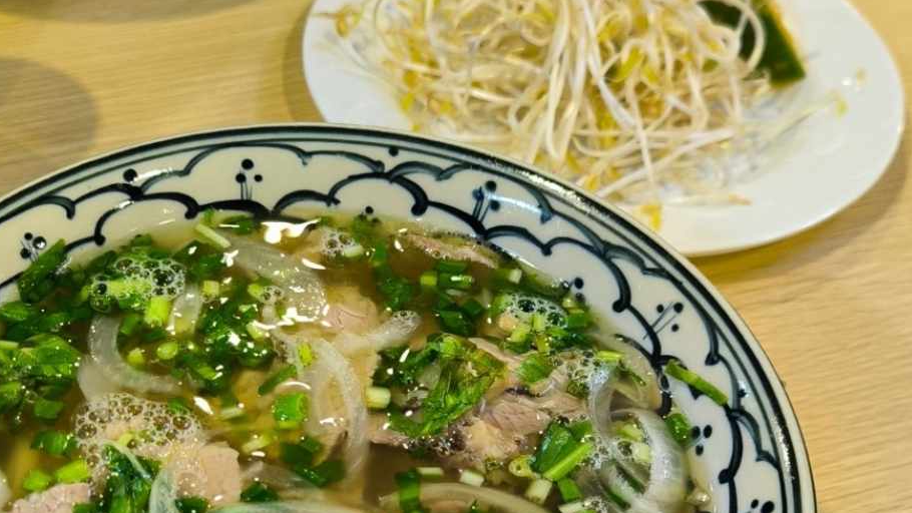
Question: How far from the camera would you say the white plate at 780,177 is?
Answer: ~448 millimetres

